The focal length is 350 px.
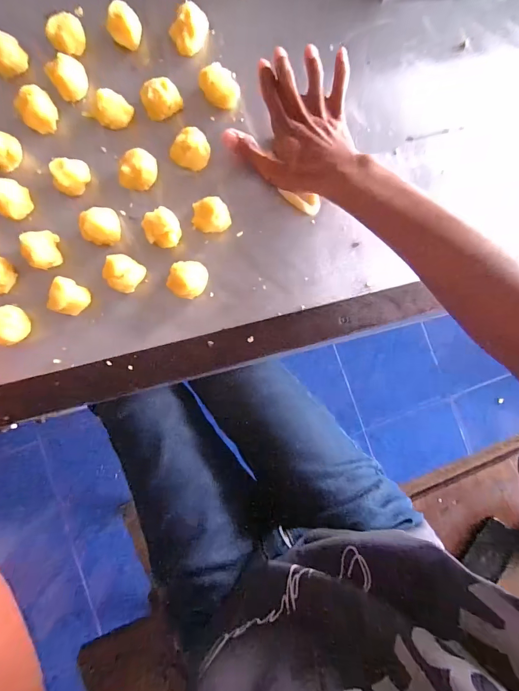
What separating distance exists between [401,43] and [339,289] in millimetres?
287

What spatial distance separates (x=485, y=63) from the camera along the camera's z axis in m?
0.395

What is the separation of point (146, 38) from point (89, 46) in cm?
5.7

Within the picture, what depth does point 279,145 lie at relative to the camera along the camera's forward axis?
33.8 centimetres

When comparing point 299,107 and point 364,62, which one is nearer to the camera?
point 299,107

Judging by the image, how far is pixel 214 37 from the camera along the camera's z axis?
36.5 cm

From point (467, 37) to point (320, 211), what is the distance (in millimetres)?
268

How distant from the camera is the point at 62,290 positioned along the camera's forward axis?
308 mm

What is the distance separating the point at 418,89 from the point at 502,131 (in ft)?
0.348

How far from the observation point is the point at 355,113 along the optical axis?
0.371 meters

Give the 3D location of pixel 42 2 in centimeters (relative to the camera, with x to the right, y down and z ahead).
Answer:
(-21.4, -33.8, 34.8)

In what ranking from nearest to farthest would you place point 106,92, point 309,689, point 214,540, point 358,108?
1. point 309,689
2. point 106,92
3. point 358,108
4. point 214,540

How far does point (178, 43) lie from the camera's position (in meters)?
0.348

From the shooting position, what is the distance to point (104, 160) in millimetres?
348

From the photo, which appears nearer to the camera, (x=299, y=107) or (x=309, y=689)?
(x=309, y=689)

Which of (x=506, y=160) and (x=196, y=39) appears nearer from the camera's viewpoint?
(x=196, y=39)

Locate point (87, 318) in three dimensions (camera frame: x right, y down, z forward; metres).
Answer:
(-0.163, -0.025, 0.331)

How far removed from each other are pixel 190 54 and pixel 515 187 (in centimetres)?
37.6

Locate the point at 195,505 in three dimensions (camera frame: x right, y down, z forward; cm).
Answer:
(-7.8, 19.7, 42.5)

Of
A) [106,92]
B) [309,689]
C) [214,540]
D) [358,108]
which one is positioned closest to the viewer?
[309,689]

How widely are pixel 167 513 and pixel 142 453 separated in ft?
0.263

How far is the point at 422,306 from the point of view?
35.0cm

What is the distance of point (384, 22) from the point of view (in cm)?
38.6
